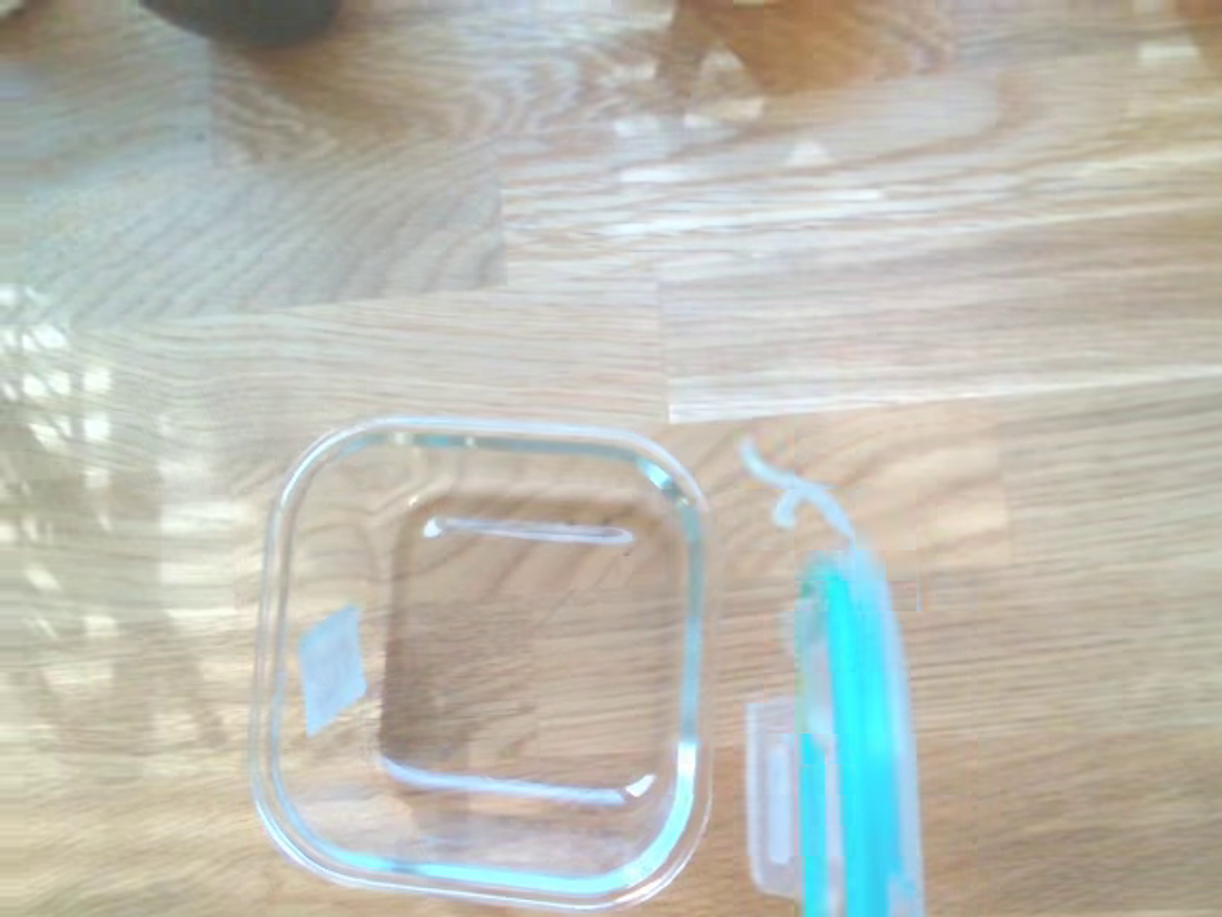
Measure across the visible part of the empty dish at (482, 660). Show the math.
Real span ≈ 14.7 cm
Edges: (258, 644), (701, 678)
Span in the image = √((701 − 258)² + (678 − 644)²) = 444 px
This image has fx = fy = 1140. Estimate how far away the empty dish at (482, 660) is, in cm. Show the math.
Distance = focal length × real span / span in the image = 1140 × 14.7 / 444 = 37.7 cm
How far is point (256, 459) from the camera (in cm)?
38.6
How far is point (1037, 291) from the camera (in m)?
0.350
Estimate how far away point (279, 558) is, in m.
0.381
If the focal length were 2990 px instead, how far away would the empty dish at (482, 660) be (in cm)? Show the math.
Distance = focal length × real span / span in the image = 2990 × 14.7 / 444 = 99.0 cm
